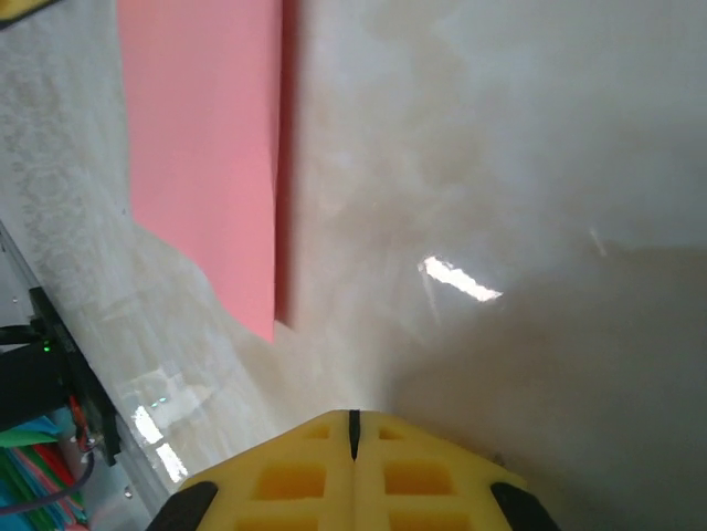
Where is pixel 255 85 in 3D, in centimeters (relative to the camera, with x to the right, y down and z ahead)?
(-2.2, -4.1, 9.7)

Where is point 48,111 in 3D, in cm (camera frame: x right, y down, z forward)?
(-16.7, -8.7, 23.5)

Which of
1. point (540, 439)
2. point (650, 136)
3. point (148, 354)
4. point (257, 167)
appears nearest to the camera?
point (650, 136)

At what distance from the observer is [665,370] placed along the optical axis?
54 millimetres

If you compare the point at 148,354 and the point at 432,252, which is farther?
the point at 148,354

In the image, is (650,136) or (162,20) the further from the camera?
(162,20)

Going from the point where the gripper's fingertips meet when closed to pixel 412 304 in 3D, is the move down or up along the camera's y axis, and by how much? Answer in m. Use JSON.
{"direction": "up", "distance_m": 0.029}

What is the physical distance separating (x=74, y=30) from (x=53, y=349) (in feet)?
0.95

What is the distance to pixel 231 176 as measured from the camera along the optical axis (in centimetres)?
11.4

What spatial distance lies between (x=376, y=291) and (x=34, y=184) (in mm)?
332

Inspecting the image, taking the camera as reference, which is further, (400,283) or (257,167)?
(257,167)

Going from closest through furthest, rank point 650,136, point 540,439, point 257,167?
point 650,136
point 540,439
point 257,167

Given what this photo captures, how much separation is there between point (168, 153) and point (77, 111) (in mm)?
96

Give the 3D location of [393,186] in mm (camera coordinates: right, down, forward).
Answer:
(7, -15, 78)

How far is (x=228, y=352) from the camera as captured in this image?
147mm

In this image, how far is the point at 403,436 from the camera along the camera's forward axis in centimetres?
7.8

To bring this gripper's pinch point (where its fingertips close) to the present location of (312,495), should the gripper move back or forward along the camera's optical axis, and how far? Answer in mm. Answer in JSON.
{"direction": "back", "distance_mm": 21}

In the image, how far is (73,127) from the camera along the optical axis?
0.21 metres

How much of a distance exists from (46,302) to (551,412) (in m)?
0.47

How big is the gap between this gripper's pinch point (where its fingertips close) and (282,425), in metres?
0.05

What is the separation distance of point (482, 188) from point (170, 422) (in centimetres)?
21.1

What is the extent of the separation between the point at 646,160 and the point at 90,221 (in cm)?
25.3

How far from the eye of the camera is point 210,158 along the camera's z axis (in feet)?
0.40

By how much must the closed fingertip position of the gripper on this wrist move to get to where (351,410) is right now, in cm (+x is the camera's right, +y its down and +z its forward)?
(-0.1, -0.7, -0.5)

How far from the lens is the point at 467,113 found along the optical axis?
0.06 meters

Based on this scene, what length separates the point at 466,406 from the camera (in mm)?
79

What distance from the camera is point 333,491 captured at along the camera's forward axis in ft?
0.20
